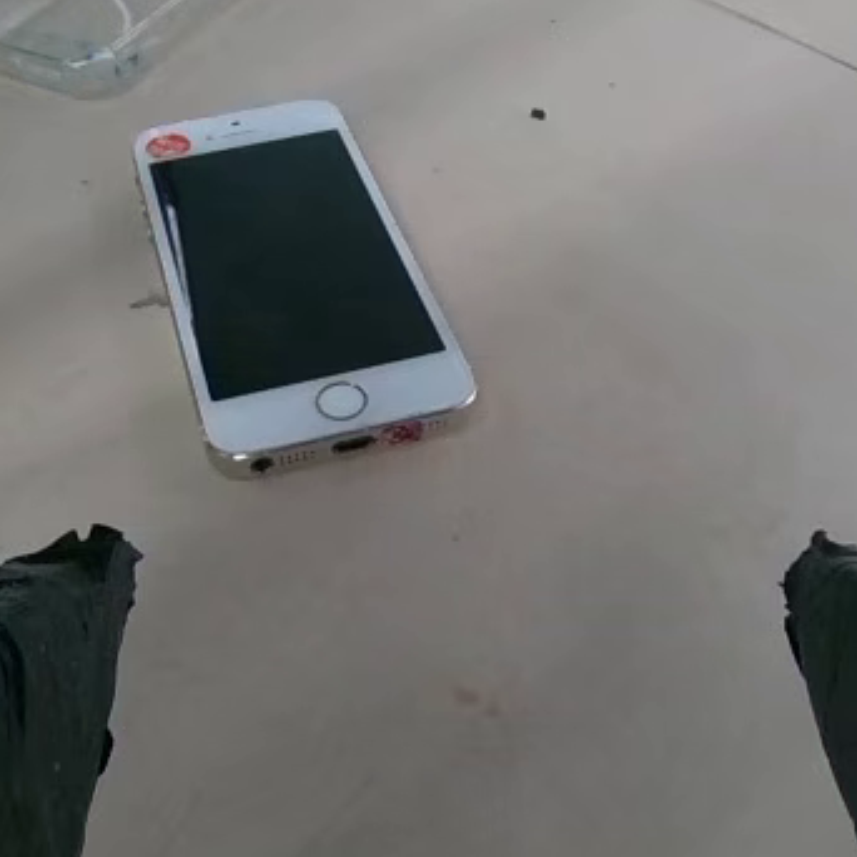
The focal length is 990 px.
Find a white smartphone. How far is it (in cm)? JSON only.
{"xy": [314, 337], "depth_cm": 21.6}
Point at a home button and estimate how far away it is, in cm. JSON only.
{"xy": [337, 399], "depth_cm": 20.5}
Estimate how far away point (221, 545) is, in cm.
18.8
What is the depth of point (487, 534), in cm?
18.7
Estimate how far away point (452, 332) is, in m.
0.215
